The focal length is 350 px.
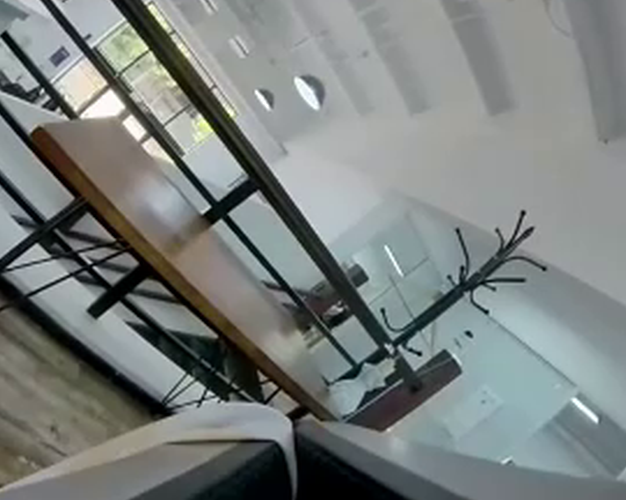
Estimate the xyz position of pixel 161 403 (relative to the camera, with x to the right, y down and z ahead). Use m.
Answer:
(-0.632, 0.649, 1.318)

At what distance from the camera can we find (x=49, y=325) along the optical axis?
3.590 ft

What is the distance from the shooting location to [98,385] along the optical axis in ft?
3.779

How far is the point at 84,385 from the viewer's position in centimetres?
109.1

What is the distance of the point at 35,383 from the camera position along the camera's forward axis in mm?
905

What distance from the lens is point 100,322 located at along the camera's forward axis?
1.302m

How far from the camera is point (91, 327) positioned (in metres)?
1.246

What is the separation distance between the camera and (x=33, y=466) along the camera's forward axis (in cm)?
70.8

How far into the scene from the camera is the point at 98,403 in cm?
109.4

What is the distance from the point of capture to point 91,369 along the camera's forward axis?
1.179 m
